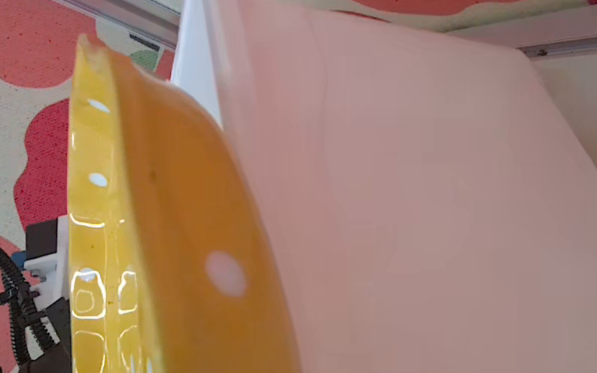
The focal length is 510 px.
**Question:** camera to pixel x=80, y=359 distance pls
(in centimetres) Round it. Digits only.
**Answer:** 18

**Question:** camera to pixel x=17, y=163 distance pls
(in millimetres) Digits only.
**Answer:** 541

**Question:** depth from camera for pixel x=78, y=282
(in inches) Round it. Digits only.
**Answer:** 7

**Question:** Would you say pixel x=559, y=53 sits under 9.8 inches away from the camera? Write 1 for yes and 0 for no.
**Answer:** 0

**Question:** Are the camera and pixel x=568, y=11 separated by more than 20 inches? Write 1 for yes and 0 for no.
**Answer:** 0

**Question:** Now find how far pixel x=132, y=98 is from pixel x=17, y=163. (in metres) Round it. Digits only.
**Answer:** 0.54

